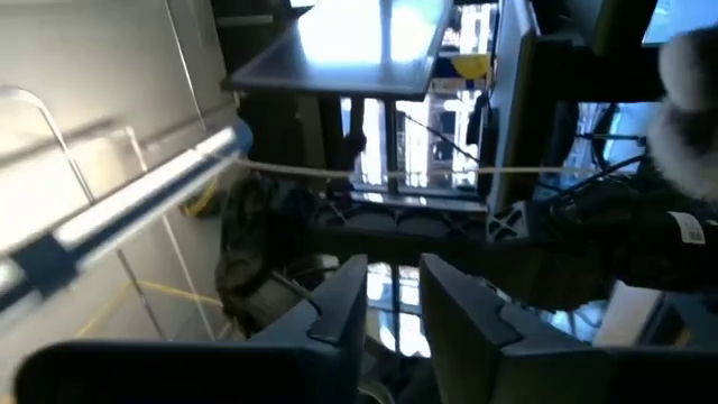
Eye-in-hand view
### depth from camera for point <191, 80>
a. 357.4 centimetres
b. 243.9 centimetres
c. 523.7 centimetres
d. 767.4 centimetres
a.

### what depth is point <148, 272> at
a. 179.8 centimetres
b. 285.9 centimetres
b.

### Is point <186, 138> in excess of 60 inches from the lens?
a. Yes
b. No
a.

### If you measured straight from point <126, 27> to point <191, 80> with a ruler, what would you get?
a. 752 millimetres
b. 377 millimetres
a.

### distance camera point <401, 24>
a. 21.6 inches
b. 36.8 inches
b.

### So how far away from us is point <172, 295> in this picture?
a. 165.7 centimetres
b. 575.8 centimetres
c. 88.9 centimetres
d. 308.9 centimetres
d.

